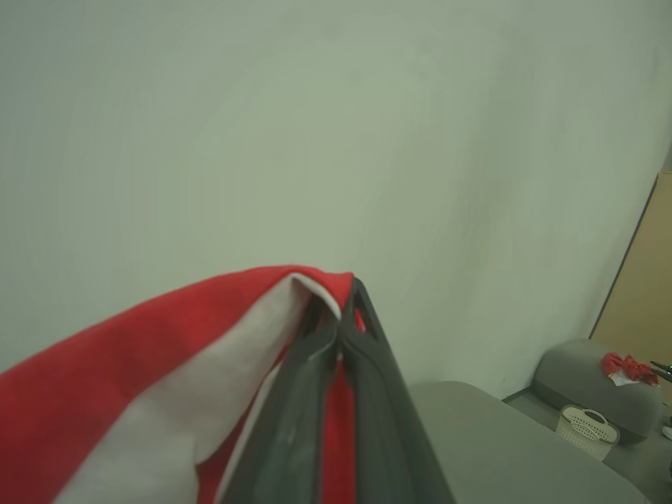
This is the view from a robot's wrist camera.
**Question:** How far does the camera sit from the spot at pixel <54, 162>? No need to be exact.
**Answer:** 31 cm

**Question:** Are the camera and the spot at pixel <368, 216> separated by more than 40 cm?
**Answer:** yes

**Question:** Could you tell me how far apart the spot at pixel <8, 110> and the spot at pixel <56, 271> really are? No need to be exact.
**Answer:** 14 cm

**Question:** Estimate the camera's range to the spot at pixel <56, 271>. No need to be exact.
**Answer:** 33 cm

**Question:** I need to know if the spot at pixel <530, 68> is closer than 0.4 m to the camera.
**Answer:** no

